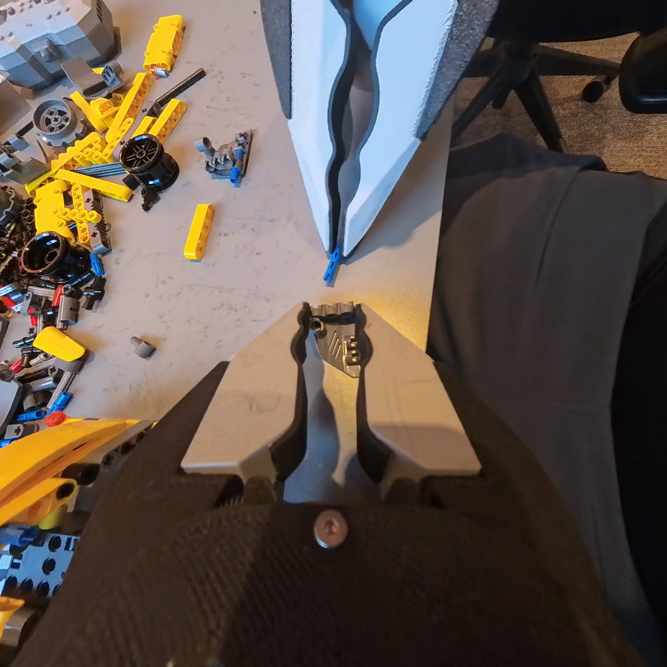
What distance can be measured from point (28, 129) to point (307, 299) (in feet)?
1.02

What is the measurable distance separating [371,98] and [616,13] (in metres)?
0.15

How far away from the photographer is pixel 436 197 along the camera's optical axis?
16.8 cm

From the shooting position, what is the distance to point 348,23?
0.357 feet

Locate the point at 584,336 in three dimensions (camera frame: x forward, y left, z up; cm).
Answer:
(20.2, -18.2, -0.2)

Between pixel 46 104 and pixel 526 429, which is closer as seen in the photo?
pixel 526 429

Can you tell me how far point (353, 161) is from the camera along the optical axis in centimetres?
18.3

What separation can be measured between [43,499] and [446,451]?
127 millimetres

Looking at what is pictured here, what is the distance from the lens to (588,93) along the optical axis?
911 mm

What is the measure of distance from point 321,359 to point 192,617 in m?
0.12

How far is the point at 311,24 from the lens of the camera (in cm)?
11.3

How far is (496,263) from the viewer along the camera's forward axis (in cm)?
23.9

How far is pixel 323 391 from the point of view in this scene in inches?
5.86

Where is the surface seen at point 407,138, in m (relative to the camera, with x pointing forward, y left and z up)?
(0.120, -0.032, 0.084)

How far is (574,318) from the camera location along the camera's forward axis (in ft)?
0.68

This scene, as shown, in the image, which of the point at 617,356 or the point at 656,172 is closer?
the point at 617,356

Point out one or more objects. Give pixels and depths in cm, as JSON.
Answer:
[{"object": "black spoked wheel", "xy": [144, 158], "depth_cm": 19.1}, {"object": "short yellow plastic beam", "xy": [198, 231], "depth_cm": 18.0}, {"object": "small grey connector", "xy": [143, 347], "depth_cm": 16.5}]

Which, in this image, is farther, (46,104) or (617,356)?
(46,104)
